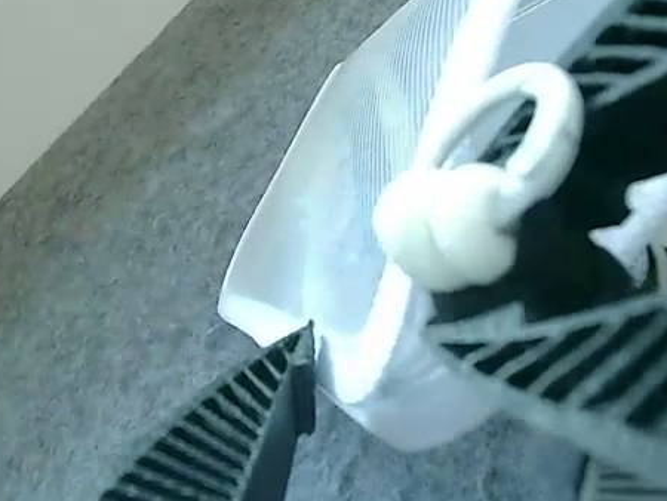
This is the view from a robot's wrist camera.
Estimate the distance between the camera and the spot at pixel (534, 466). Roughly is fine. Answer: 202 mm
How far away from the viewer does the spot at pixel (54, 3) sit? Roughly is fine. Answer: 395 mm
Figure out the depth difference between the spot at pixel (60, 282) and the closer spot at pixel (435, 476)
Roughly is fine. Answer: 143 mm
